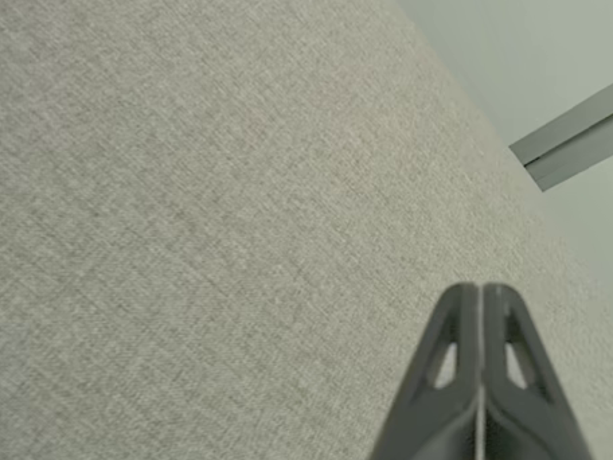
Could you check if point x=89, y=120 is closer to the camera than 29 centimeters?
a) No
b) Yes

b

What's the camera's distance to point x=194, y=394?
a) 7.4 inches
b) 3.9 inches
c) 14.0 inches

a

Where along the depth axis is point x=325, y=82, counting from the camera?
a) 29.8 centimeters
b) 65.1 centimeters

a

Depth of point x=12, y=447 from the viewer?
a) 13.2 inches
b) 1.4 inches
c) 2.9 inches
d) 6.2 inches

d

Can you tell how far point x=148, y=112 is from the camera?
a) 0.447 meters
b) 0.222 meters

b

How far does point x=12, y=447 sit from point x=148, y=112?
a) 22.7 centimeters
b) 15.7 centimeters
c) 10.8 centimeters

c

